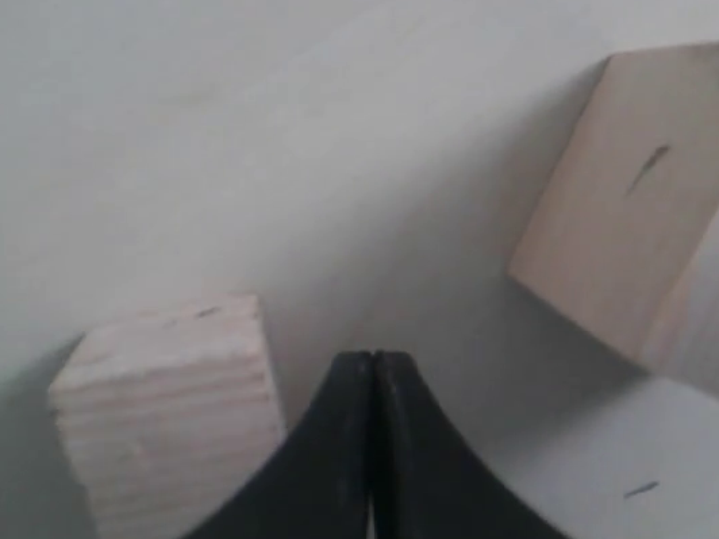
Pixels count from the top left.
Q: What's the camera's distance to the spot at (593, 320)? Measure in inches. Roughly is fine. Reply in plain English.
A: The spot at (593, 320) sits 6 inches from the camera.
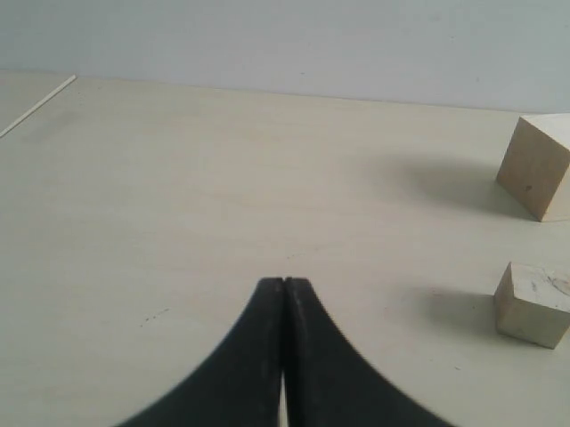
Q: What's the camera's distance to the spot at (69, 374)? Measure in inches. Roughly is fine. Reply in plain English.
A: The spot at (69, 374) sits 11 inches from the camera.
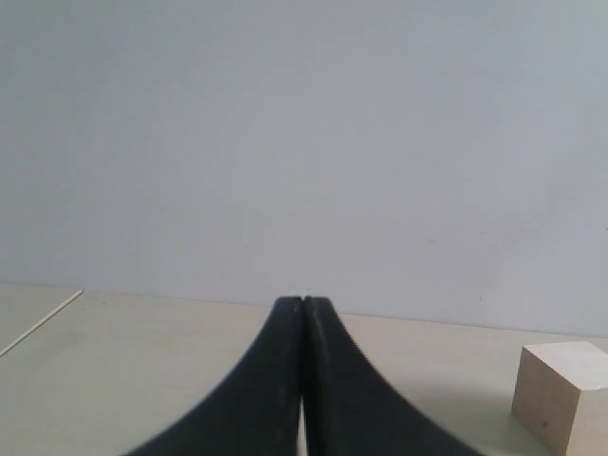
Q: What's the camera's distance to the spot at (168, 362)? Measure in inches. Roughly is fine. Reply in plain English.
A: The spot at (168, 362) sits 22 inches from the camera.
